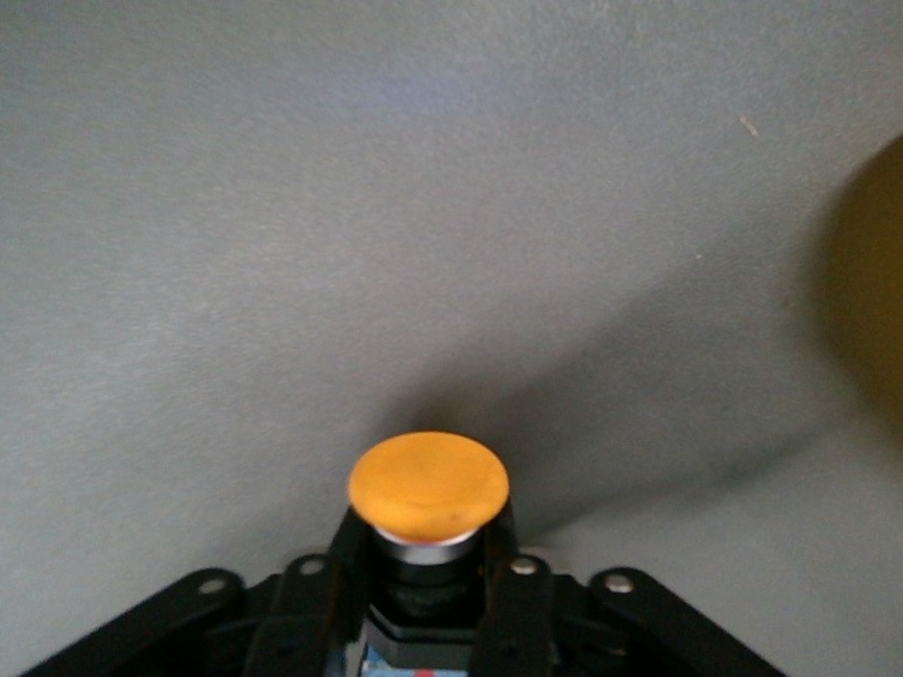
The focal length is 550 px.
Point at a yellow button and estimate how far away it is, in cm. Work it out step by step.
Position in the image: (428, 487)
Edge pixels: (349, 487), (508, 487)
Span in pixels = 508 − 349 = 159 px
Real span ≈ 3.7 cm
Depth = focal length × real span ÷ span in pixels = 550 × 3.7 ÷ 159 = 12.8 cm
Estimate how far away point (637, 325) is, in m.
0.137
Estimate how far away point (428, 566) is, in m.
0.123
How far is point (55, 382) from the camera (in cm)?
14.6
